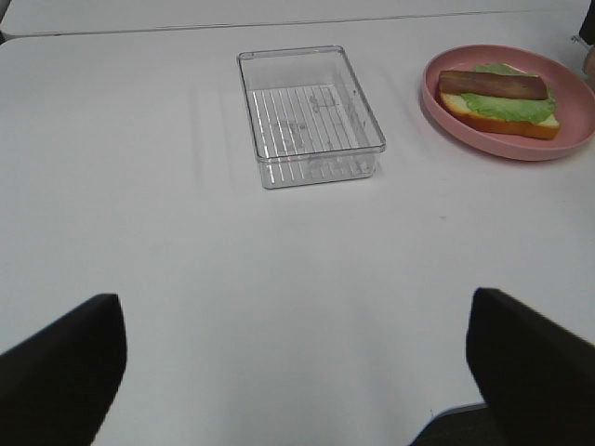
Input: From this vantage point, how far off is point x=191, y=18? No need to be exact.
Output: 70cm
Input: Can you tell me whether point x=399, y=329 or point x=501, y=406 is closer to the camera?
Output: point x=501, y=406
Input: So how far away from us is point x=554, y=140 in this picture? No need to be exact.
Output: 55cm
Input: Note to self: check how much farther point x=445, y=73 is from the camera than point x=322, y=366. No need to be exact.
Output: 22cm
